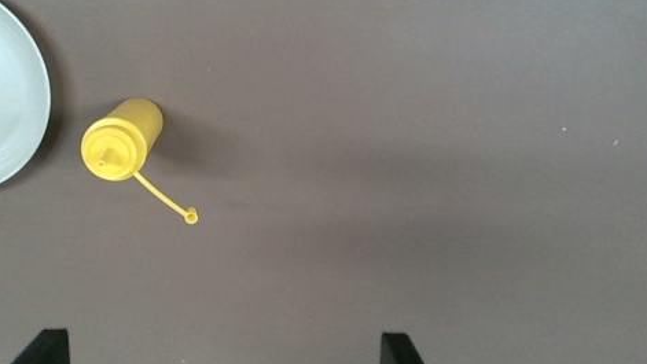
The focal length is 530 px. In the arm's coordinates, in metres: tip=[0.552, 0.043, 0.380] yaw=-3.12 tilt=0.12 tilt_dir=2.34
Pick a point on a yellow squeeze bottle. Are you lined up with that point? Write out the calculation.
Yellow squeeze bottle: pixel (116, 144)
Going straight down, the gripper lands at: (219, 135)
Offset right in the picture ≈ -0.075 m
Offset up in the picture ≈ 0.022 m
Picture right, in the arm's axes = (cos(yaw), sin(yaw)) = (cos(-3.12), sin(-3.12)) = (-1.000, -0.022)
Picture up, in the arm's axes = (-sin(yaw), cos(yaw)) = (0.022, -1.000)
Move = offset right × picture right + offset up × picture up = -0.075 × (-1.000, -0.022) + 0.022 × (0.022, -1.000) = (0.075, -0.020) m
Goal = tip + move = (0.552, 0.043) + (0.075, -0.020) = (0.627, 0.023) m
Distance to move = √(0.075² + (-0.020)²) = 0.078 m
Lined up (within 0.02 m)? 0.078 ≥ 0.02, so no
